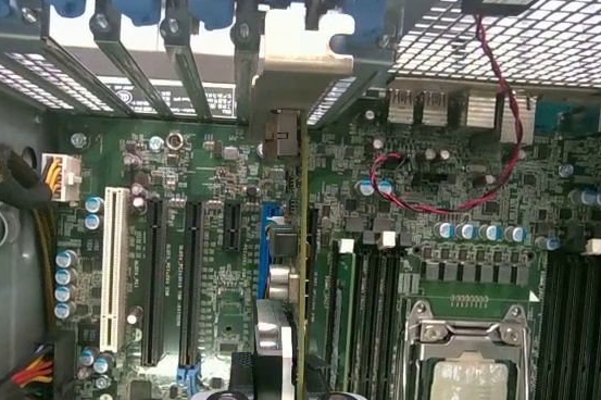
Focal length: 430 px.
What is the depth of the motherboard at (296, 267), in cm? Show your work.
Real span ≈ 27.2 cm
Edges: (56, 261), (547, 274)
Span in pixels = sqrt((547 - 56)^2 + (274 - 261)^2) = 491 px
Depth = focal length * real span / span in pixels = 430 * 27.2 / 491 = 23.8 cm
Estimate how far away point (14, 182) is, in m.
0.172
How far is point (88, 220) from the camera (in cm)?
22.6
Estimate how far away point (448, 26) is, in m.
0.143
